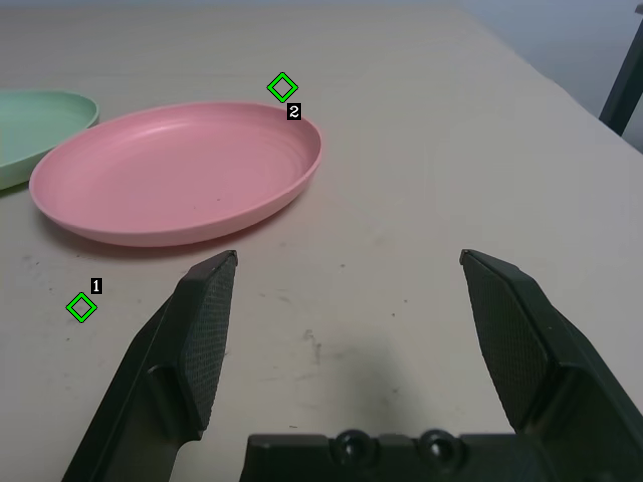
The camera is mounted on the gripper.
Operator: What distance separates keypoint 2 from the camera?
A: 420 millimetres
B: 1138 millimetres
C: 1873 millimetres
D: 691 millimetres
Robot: A
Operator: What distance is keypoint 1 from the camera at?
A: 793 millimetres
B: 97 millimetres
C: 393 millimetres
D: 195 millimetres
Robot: D
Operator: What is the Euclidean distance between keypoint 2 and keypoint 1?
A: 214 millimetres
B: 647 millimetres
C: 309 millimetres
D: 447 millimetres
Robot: C
